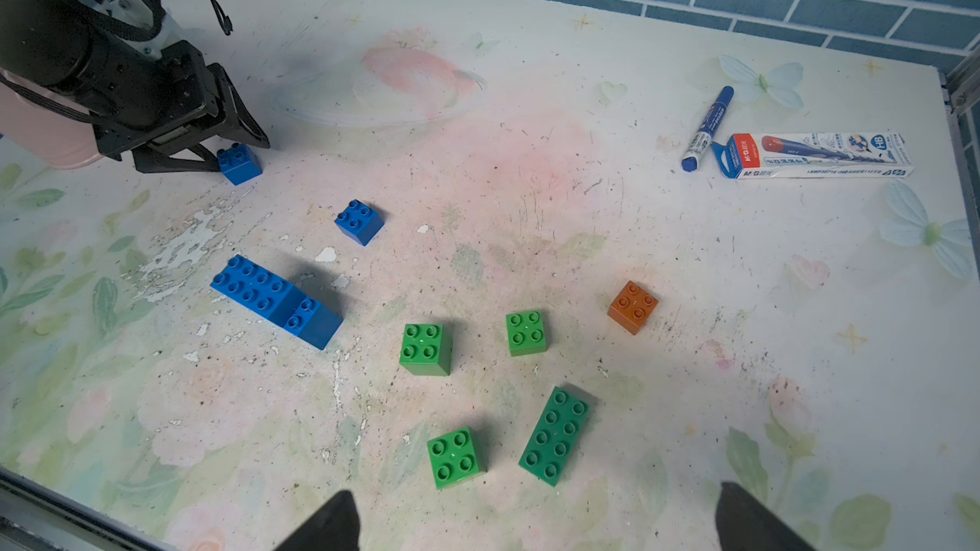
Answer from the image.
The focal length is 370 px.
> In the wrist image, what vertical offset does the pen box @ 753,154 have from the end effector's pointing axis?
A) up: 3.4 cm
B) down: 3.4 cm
A
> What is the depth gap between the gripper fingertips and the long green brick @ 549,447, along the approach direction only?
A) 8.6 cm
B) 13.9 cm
B
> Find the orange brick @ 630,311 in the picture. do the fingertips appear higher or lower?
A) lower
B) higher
A
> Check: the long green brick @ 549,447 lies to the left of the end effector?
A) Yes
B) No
B
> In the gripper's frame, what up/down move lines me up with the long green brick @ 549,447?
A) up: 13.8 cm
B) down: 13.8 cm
B
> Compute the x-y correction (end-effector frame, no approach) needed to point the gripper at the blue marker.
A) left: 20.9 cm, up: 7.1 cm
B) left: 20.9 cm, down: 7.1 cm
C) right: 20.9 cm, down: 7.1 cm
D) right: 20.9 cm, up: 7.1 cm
D
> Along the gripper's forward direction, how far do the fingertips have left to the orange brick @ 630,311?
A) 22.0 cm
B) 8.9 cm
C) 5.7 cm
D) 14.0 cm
A
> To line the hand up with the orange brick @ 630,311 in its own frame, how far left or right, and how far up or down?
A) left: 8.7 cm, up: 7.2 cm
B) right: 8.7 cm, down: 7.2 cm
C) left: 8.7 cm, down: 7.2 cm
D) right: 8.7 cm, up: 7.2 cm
B
